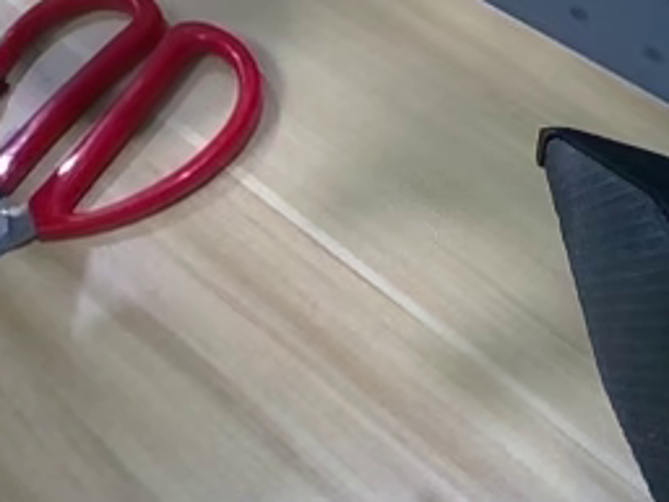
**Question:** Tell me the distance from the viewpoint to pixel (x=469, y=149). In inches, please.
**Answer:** 11.8

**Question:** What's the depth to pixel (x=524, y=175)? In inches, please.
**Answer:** 11.6

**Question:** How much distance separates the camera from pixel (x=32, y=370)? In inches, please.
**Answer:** 10.4

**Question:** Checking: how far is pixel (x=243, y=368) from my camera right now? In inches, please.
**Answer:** 10.5

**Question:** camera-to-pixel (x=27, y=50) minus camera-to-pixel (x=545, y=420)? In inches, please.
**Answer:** 1.9

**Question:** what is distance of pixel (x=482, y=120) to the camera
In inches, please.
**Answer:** 12.0

